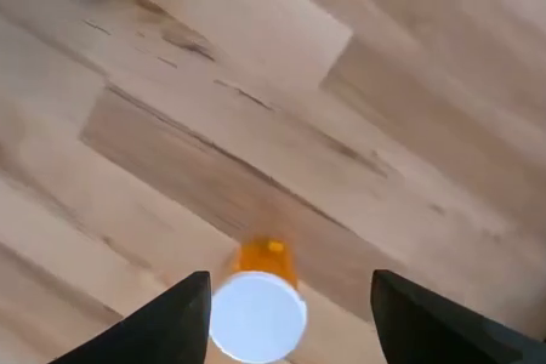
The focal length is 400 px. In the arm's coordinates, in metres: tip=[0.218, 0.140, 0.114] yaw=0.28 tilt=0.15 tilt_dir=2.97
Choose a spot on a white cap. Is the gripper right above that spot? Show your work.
White cap: at (257, 305)
Spot straight below the gripper: (309, 188)
Error right in the picture ~ -0.021 m
Error up in the picture ~ -0.040 m
Picture right, in the arm's axes = (cos(yaw), sin(yaw)) = (cos(0.28), sin(0.28)) = (0.961, 0.276)
Picture up, in the arm's axes = (-sin(yaw), cos(yaw)) = (-0.276, 0.961)
Move = error right * picture right + error up * picture up = -0.021 * (0.961, 0.276) + (-0.040) * (-0.276, 0.961) = (-0.009, -0.044) m
New position = tip + move = (0.218, 0.140) + (-0.009, -0.044) = (0.209, 0.096) m
Length of the move = sqrt((-0.009)**2 + (-0.044)**2) = 0.045 m
Lined up (within 0.02 m)? 0.045 >= 0.02, so no
